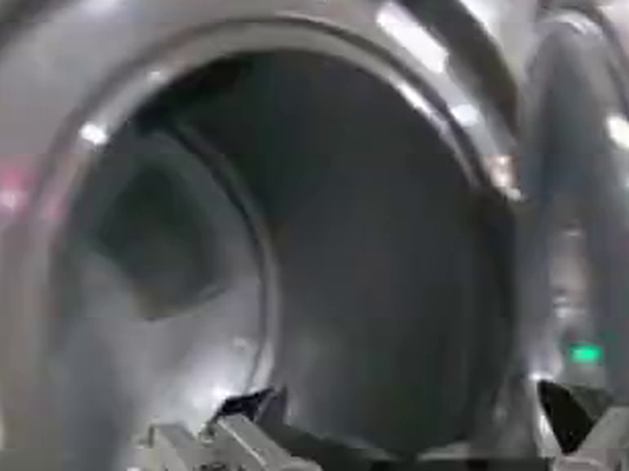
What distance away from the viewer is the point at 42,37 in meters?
0.396

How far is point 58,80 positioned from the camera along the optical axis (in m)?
0.400

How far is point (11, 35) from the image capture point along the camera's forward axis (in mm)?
381

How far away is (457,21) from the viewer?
55.1cm

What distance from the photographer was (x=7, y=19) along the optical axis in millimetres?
376

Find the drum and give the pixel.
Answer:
(246, 246)

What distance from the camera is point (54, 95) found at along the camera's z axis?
39.9cm
